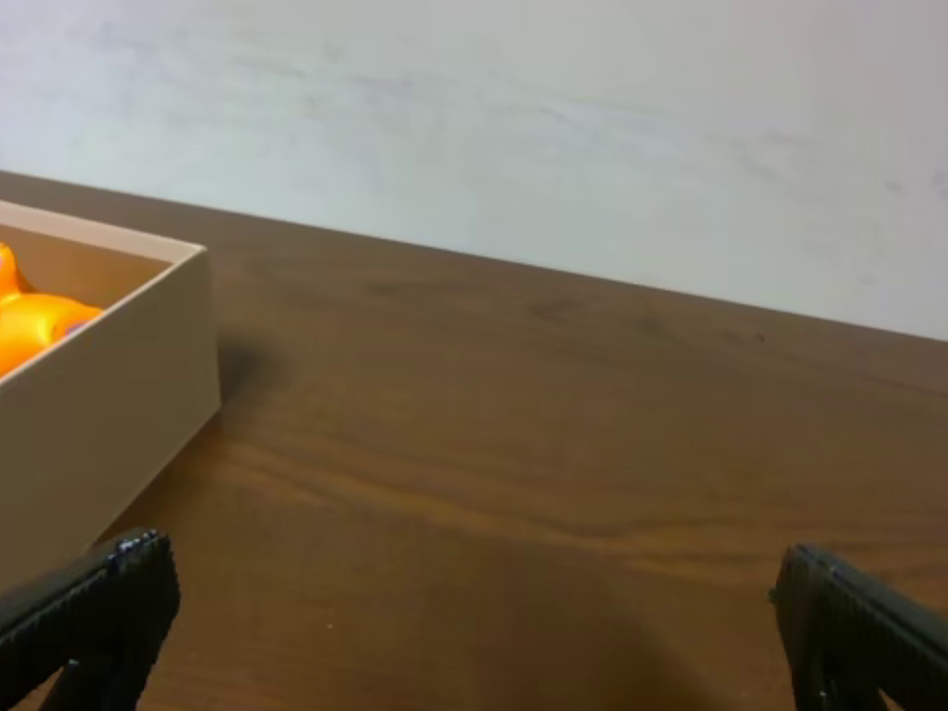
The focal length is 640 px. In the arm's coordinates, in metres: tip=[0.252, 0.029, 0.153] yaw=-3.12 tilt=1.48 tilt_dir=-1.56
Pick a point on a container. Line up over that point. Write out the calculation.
Container: pixel (62, 455)
Where the gripper would land: below the picture
Error right in the picture ≈ -0.159 m
Error up in the picture ≈ 0.137 m
Picture right, in the arm's axes = (cos(yaw), sin(yaw)) = (cos(-3.12), sin(-3.12)) = (-1.000, -0.022)
Picture up, in the arm's axes = (-sin(yaw), cos(yaw)) = (0.022, -1.000)
Move = error right × picture right + error up × picture up = -0.159 × (-1.000, -0.022) + 0.137 × (0.022, -1.000) = (0.162, -0.134) m
New position = tip + move = (0.252, 0.029) + (0.162, -0.134) = (0.414, -0.105) m
Distance to move = √(0.162² + (-0.134)²) = 0.210 m
Lined up already (within 0.02 m)? 0.210 ≥ 0.02, so no
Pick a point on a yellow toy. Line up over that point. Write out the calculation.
Yellow toy: pixel (4, 338)
Where the gripper would land: below the picture
Error right in the picture ≈ -0.190 m
Error up in the picture ≈ 0.167 m
Picture right, in the arm's axes = (cos(yaw), sin(yaw)) = (cos(-3.12), sin(-3.12)) = (-1.000, -0.022)
Picture up, in the arm's axes = (-sin(yaw), cos(yaw)) = (0.022, -1.000)
Move = error right × picture right + error up × picture up = -0.190 × (-1.000, -0.022) + 0.167 × (0.022, -1.000) = (0.194, -0.163) m
New position = tip + move = (0.252, 0.029) + (0.194, -0.163) = (0.446, -0.134) m
Distance to move = √(0.194² + (-0.163)²) = 0.253 m
Lined up already (within 0.02 m)? 0.253 ≥ 0.02, so no
